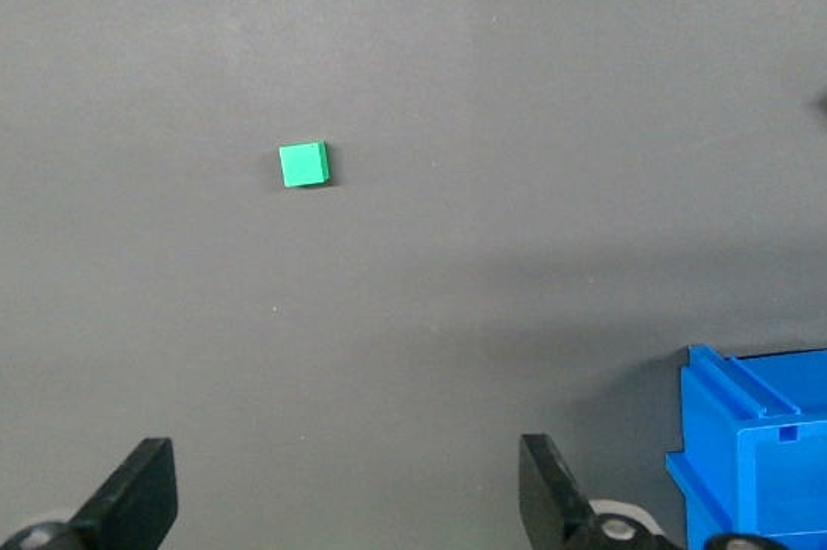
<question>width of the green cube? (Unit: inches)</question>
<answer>1.7 in.</answer>
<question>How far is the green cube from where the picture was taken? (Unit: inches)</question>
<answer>20.6 in.</answer>
